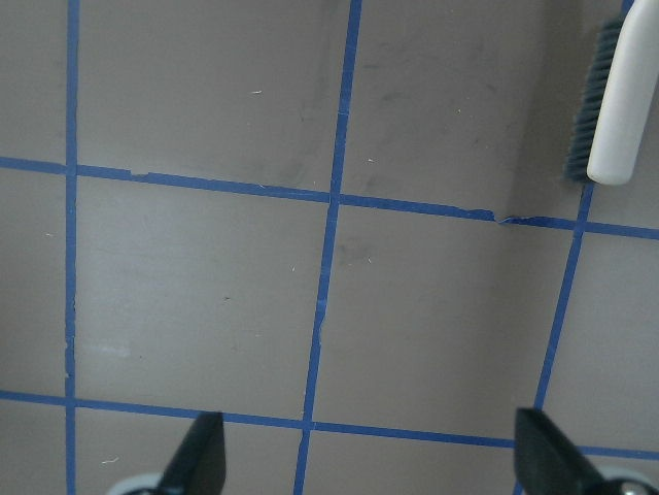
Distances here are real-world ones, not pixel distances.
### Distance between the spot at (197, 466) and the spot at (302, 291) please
35.2 centimeters

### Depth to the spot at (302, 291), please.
46.9 centimeters

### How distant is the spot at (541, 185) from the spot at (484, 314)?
13.5 centimeters

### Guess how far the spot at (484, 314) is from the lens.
47.6 centimeters

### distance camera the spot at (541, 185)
44.9 centimeters

